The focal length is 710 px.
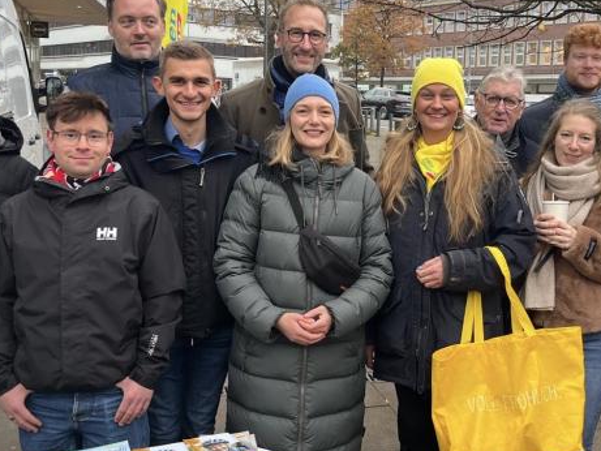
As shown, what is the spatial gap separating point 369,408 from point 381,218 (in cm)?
225

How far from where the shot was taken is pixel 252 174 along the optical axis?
2672 mm

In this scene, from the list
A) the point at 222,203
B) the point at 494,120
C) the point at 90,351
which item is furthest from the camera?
the point at 494,120

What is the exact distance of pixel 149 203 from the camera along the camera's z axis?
252 cm

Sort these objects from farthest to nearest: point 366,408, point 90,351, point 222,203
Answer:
point 366,408 → point 222,203 → point 90,351

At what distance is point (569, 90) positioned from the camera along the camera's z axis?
11.4 feet

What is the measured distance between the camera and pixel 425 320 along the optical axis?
8.68 ft

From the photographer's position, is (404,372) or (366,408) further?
(366,408)

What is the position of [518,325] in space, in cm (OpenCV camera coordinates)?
(80, 37, 259)

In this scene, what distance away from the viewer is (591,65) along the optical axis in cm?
333

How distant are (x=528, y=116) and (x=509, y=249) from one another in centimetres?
128

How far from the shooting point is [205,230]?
2.77 meters

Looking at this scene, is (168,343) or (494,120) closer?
(168,343)

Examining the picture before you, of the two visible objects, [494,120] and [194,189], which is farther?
[494,120]

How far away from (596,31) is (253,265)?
202 centimetres

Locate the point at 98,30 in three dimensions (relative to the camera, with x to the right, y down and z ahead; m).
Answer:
(-17.60, -17.03, 64.17)

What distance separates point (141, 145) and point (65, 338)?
84 centimetres

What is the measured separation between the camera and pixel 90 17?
23099 millimetres

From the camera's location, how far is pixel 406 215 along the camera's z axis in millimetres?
2685

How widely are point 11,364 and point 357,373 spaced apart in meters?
1.20

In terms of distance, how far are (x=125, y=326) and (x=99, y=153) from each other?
595 mm

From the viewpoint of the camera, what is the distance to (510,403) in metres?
2.50

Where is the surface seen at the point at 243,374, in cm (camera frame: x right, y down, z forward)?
(-21, 55, 265)
